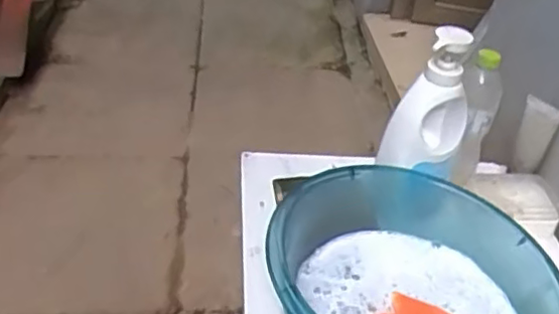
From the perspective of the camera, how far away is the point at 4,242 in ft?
4.50

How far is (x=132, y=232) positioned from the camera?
143.6 cm

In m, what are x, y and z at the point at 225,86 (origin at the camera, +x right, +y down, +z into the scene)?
(-0.151, -0.198, 1.724)

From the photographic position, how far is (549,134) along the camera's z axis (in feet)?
3.03

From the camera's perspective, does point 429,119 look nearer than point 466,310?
No

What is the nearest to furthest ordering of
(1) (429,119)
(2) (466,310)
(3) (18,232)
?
(2) (466,310)
(1) (429,119)
(3) (18,232)

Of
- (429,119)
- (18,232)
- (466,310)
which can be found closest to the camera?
(466,310)

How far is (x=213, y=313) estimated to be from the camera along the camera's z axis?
48.45 inches

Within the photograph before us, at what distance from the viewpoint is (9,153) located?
1603 mm

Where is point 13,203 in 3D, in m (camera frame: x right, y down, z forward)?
(-0.608, 0.105, 1.438)

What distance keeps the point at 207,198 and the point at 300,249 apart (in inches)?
31.54

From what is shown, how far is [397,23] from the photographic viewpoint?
212.6 cm

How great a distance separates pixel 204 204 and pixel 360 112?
622 mm

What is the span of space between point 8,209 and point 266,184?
77.8cm

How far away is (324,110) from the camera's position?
1.87 metres

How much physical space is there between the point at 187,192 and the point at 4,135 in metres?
0.56

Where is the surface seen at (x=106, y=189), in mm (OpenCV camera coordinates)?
(-413, 76, 1498)

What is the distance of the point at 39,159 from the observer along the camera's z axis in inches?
61.99

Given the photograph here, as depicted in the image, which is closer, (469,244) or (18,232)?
(469,244)

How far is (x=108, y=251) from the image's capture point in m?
1.40

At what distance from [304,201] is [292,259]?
0.07 metres

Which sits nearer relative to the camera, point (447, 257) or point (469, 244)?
point (447, 257)

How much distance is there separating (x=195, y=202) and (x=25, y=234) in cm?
39.0
